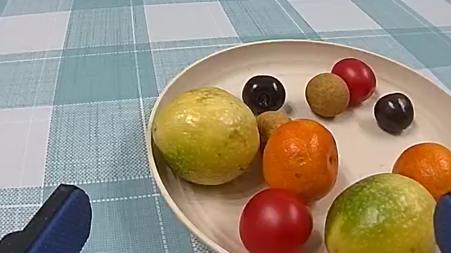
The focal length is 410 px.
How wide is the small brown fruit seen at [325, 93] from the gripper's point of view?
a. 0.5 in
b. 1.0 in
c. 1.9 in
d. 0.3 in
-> b
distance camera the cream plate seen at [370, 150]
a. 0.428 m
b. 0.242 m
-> b
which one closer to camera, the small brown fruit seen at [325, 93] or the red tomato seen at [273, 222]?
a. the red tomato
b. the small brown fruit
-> a
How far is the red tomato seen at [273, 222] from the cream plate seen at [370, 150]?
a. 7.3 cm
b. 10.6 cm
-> b
